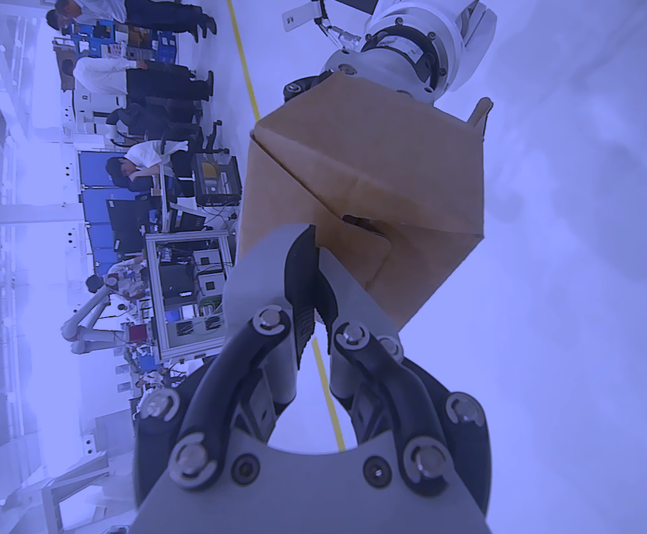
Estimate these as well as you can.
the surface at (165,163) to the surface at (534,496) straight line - 11.2ft
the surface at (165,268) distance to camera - 11.6ft
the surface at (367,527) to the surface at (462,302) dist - 1.6ft
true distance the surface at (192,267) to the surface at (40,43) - 21.9ft
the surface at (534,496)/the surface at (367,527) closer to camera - The surface at (367,527)
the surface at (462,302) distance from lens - 1.7ft
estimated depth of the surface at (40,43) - 18.0ft
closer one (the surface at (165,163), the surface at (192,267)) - The surface at (165,163)
